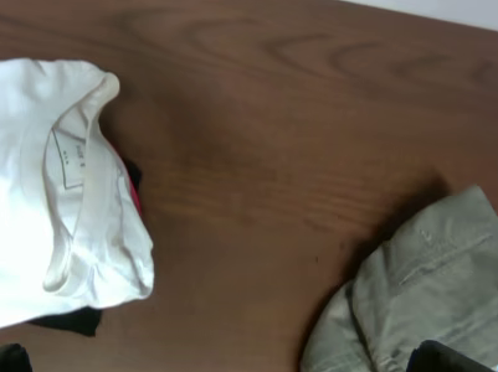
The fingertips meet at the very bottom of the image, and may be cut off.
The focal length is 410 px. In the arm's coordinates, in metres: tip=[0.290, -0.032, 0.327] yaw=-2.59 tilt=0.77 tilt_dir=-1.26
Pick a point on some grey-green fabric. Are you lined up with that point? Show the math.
Grey-green fabric: pixel (451, 287)
Spot straight below the gripper: (143, 344)
Error right in the image ≈ 0.304 m
Error up in the image ≈ 0.059 m
Image right, in the arm's axes = (cos(yaw), sin(yaw)) = (cos(-2.59), sin(-2.59)) = (-0.852, -0.524)
Image up, in the arm's axes = (-sin(yaw), cos(yaw)) = (0.524, -0.852)
Move = error right × image right + error up × image up = 0.304 × (-0.852, -0.524) + 0.059 × (0.524, -0.852) = (-0.228, -0.210) m
Target = tip + move = (0.290, -0.032) + (-0.228, -0.210) = (0.062, -0.242) m
Length of the move = √((-0.228)² + (-0.210)²) = 0.310 m
Lined up (within 0.02 m)? 0.310 ≥ 0.02, so no
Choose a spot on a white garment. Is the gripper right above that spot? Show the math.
White garment: pixel (15, 234)
Spot straight below the gripper: (143, 344)
Error right in the image ≈ -0.102 m
Error up in the image ≈ 0.076 m
Image right, in the arm's axes = (cos(yaw), sin(yaw)) = (cos(-2.59), sin(-2.59)) = (-0.852, -0.524)
Image up, in the arm's axes = (-sin(yaw), cos(yaw)) = (0.524, -0.852)
Move = error right × image right + error up × image up = -0.102 × (-0.852, -0.524) + 0.076 × (0.524, -0.852) = (0.127, -0.011) m
Target = tip + move = (0.290, -0.032) + (0.127, -0.011) = (0.417, -0.043) m
Length of the move = √(0.127² + (-0.011)²) = 0.127 m
Lined up (within 0.02 m)? 0.127 ≥ 0.02, so no
